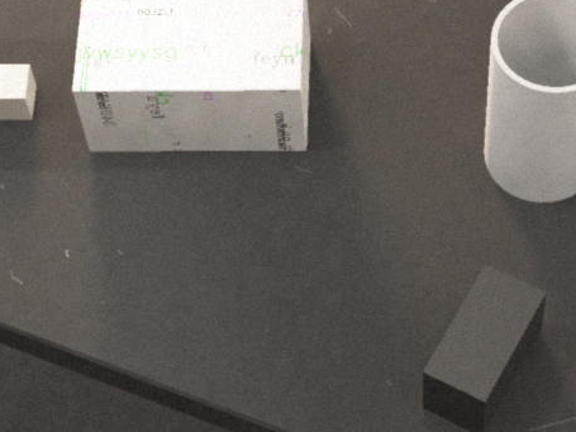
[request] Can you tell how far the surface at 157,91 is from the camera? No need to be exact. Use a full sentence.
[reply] The surface at 157,91 is at a depth of 105 centimetres.
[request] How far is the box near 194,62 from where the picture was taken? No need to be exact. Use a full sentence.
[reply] The distance between the lens and the box near 194,62 is 106 centimetres.
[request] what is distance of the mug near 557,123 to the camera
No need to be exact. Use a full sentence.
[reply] The distance between the lens and the mug near 557,123 is 100 centimetres.
